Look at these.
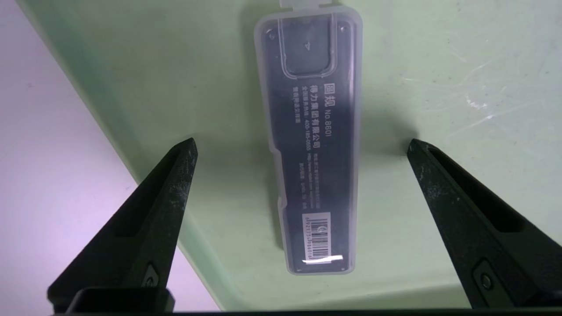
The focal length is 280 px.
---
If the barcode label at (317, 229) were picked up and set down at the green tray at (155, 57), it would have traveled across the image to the left.
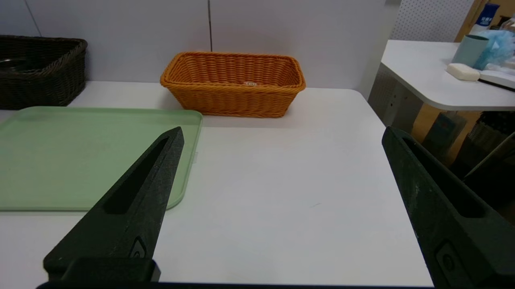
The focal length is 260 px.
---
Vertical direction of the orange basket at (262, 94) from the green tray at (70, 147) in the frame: up
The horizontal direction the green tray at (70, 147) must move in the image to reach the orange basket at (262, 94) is right.
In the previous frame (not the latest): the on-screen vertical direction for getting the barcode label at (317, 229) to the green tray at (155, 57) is up
